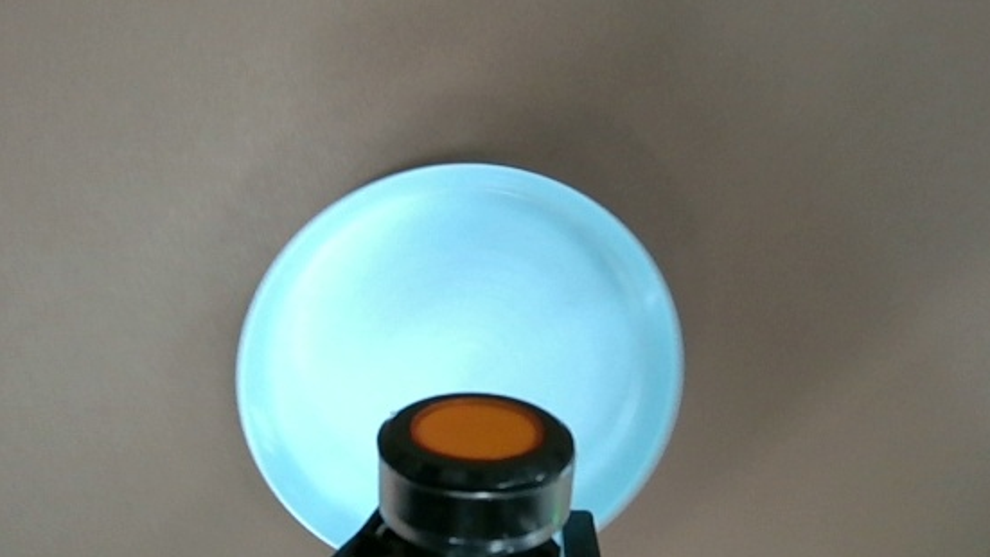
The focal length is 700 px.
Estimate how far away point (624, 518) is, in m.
0.35
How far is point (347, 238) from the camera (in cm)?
27.9
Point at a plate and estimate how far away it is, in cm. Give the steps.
Position in the image: (444, 279)
Opposite edges: (238, 369), (679, 330)
Size in pixels = sqrt((679 - 238)**2 + (369 - 330)**2) = 443 px
Physical size ~ 18.7 cm
Depth = focal length * physical size / size in pixels = 700 * 18.7 / 443 = 29.5 cm
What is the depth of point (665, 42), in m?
0.29
